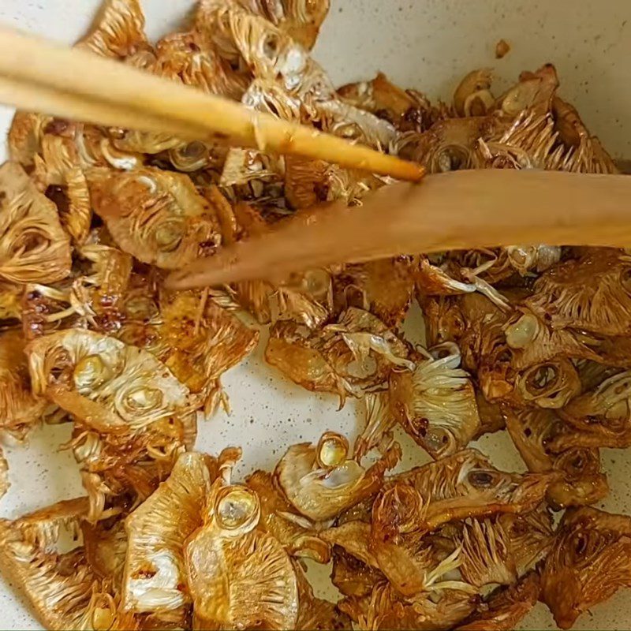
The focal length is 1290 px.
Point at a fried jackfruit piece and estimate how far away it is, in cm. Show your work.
Location: (469, 490)
Endpoints: (387, 487), (546, 488)
Span in the image = sqrt((546 - 387)**2 + (488 - 487)**2) = 159 px
Real span ~ 4.2 cm
Distance from the camera = focal length * real span / span in the image = 1290 * 4.2 / 159 = 34.1 cm
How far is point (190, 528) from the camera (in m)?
0.340
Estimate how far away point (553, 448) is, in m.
0.347
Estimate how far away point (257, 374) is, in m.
0.365
